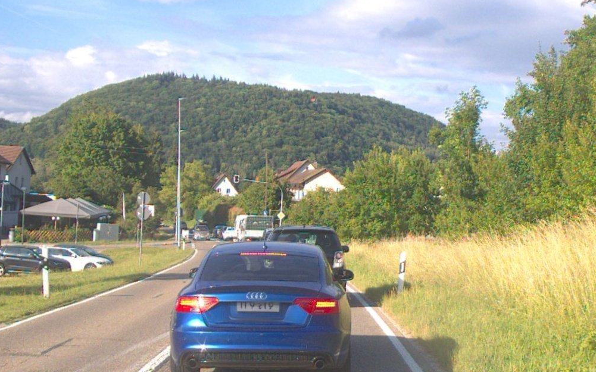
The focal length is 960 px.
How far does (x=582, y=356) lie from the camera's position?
1040 cm

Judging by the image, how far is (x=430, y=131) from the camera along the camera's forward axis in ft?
190

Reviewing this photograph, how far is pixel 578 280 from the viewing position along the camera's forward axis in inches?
530

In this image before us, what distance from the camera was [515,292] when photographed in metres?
16.7

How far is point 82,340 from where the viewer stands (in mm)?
13225

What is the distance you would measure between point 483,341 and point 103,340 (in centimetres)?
525

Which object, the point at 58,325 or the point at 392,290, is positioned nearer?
the point at 58,325

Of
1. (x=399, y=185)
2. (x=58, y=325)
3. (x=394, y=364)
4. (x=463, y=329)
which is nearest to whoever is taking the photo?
(x=394, y=364)

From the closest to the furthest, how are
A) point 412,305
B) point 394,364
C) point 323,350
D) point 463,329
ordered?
point 323,350 → point 394,364 → point 463,329 → point 412,305

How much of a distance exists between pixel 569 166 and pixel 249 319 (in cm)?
1465

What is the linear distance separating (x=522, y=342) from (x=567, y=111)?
57.8ft

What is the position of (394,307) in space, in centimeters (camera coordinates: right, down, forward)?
(186, 223, 1838)

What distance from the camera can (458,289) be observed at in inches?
754

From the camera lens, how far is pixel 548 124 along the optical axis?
28501 millimetres

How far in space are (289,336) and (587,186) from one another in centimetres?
1502

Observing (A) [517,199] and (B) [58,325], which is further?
(A) [517,199]

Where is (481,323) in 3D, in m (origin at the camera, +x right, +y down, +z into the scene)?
(2.60, 1.85, 13.44)

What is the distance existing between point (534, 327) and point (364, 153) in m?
50.9

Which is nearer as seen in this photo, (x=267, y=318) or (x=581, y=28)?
(x=267, y=318)

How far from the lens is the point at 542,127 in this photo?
2803 cm

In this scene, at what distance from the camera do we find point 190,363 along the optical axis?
29.7 feet

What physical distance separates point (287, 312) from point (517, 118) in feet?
93.4

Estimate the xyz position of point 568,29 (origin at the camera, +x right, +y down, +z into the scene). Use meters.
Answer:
(9.98, -5.52, 35.21)
